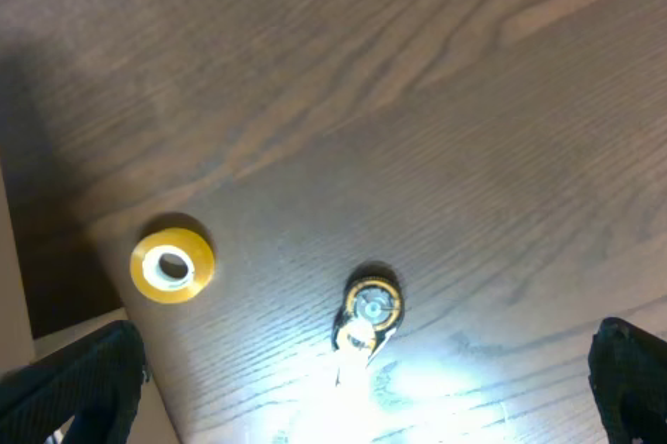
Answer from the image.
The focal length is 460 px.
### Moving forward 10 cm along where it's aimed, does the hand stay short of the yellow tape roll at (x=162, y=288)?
yes

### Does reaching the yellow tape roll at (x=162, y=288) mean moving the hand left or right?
left

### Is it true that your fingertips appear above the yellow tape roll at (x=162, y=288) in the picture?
no

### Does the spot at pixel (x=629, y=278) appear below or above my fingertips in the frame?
above

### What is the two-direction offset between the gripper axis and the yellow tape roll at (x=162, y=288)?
left by 14.9 cm, down by 13.5 cm

